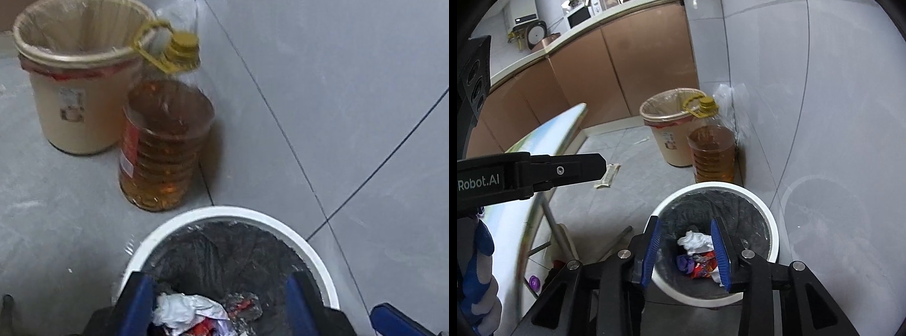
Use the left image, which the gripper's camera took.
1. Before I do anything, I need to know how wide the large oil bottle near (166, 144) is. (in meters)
around 0.140 m
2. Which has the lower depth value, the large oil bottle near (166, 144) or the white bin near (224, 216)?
the white bin
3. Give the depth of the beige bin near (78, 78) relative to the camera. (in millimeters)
around 501 mm
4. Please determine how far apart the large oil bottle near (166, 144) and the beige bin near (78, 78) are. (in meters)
around 0.187 m
